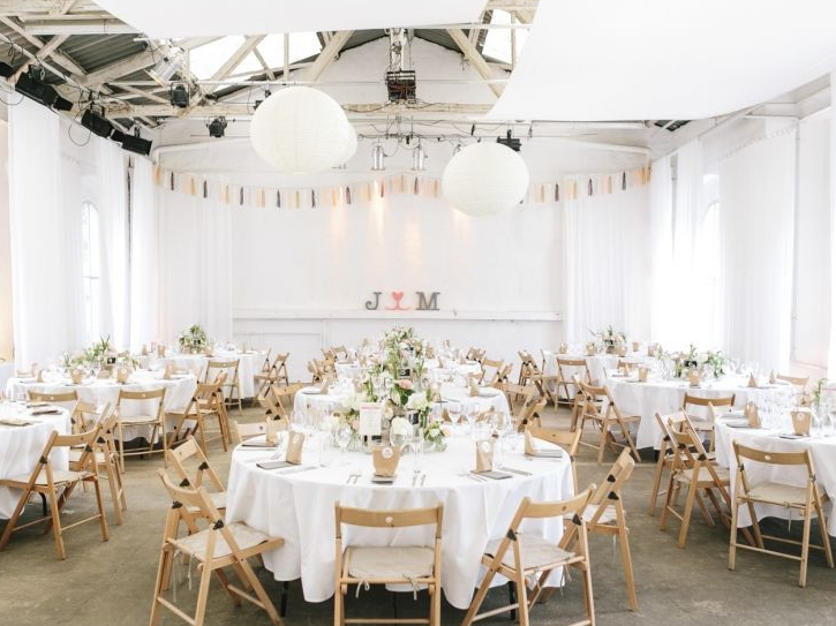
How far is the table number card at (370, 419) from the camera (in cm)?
437.9
